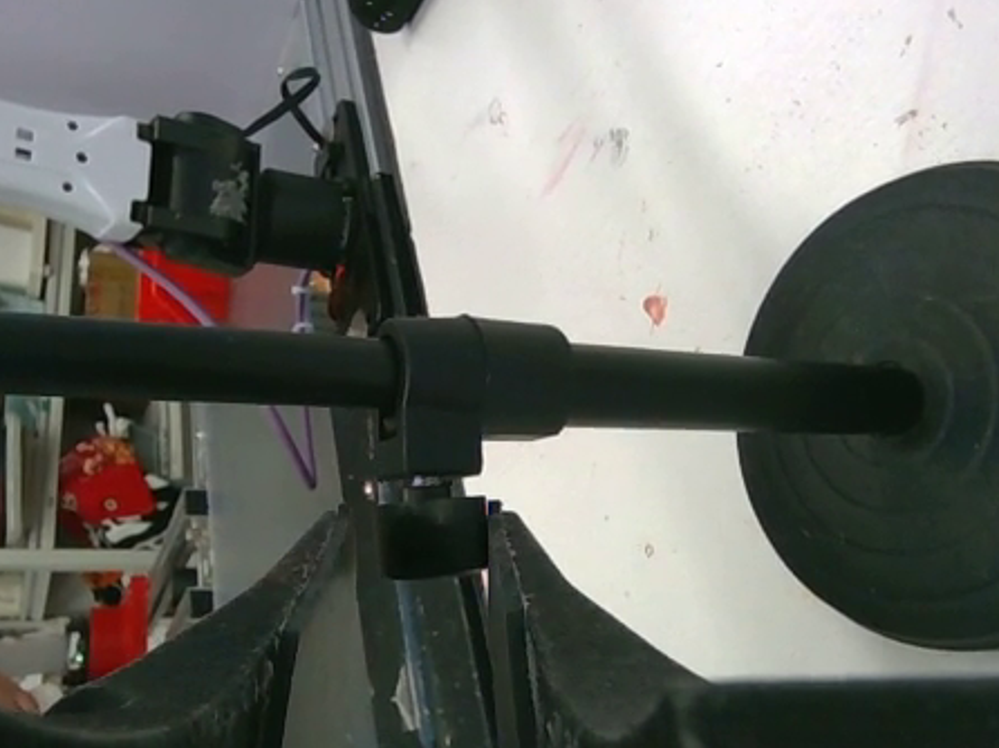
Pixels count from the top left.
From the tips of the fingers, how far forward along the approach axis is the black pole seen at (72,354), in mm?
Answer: 6 mm.
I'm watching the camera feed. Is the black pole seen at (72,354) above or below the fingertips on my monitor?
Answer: Above.
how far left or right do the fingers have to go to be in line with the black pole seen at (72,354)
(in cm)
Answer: 4.9 cm to the left.
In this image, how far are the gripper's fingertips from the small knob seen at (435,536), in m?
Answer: 0.006 m.
